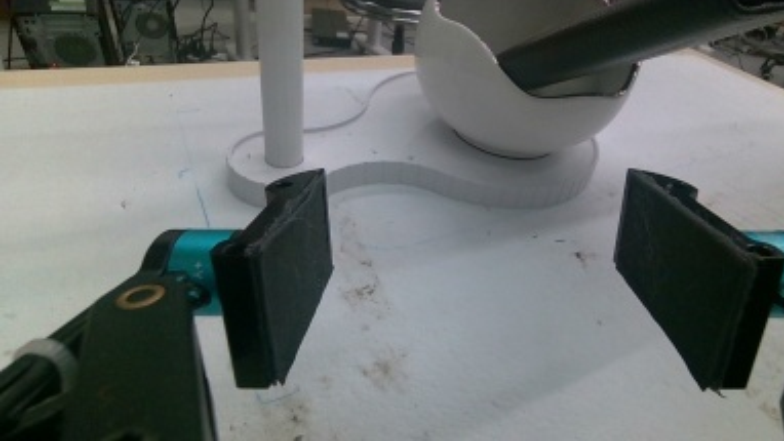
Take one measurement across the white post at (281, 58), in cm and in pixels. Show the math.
Real span: about 1.9 cm
Opposite edges: (259, 58), (302, 58)
Apparent span = 302 - 259 = 43 px
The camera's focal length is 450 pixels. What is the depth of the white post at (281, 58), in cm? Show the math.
Depth = focal length * real span / apparent span = 450 * 1.9 / 43 = 19.9 cm
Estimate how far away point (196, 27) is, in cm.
200.9
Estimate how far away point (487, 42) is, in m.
0.318
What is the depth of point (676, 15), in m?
0.155
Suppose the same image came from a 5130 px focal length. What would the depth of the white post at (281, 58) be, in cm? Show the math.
Depth = focal length * real span / apparent span = 5130 * 1.9 / 43 = 226.7 cm
